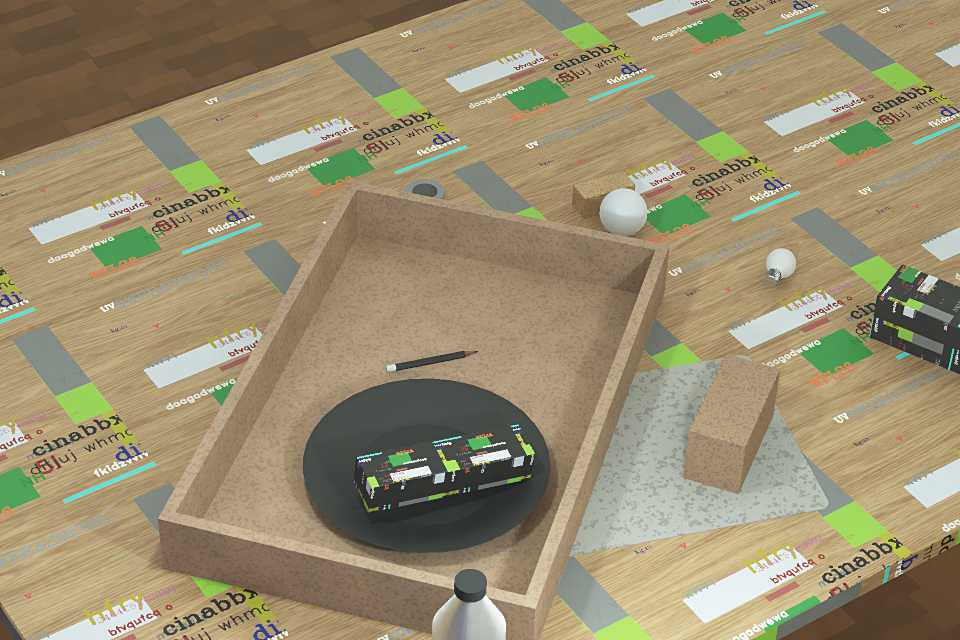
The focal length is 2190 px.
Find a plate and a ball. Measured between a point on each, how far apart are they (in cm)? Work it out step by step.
Plate: at (411, 425), depth ≈ 245.3 cm
Ball: at (623, 212), depth ≈ 268.9 cm
Difference across the image ≈ 35.5 cm
Depth difference = 268.9 - 245.3 = 23.6 cm
Total distance = √(difference across the image² + depth difference²) = √(35.5² + 23.6²) = 42.6 cm
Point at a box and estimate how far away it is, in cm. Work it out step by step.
Position in the image: (731, 423)
Edges: (704, 483), (757, 363)
Size in the image = √((757 - 704)² + (483 - 363)²) = 131 px
Physical size ≈ 15.0 cm
Distance from the camera = focal length · physical size / size in the image = 2190 · 15.0 / 131 = 250.8 cm
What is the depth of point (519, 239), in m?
2.642
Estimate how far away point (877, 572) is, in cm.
231.4
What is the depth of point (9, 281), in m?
2.634
